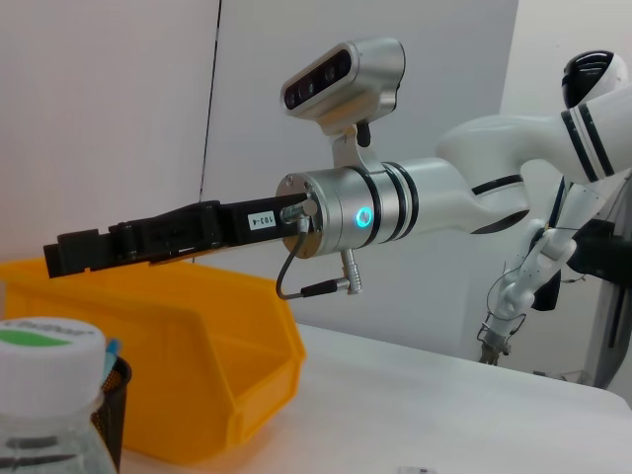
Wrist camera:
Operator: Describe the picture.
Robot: A white and silver robot arm with a black gripper and a mounted camera reaches over a white table holding an orange bin, a dark cup and a clear bottle with a white cap.
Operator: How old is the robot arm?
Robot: I can't tell the robot arm's age from the photo.
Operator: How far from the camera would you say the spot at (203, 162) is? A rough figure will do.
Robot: 88 cm
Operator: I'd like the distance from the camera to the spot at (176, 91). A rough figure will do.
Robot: 77 cm
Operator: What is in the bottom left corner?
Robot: It is a clear bottle with a white cap.
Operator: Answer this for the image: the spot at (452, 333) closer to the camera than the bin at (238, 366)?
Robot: No
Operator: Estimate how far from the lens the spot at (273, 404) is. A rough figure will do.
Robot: 48 cm
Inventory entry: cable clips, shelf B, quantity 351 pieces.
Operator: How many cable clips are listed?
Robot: The entry lists 351 pieces.
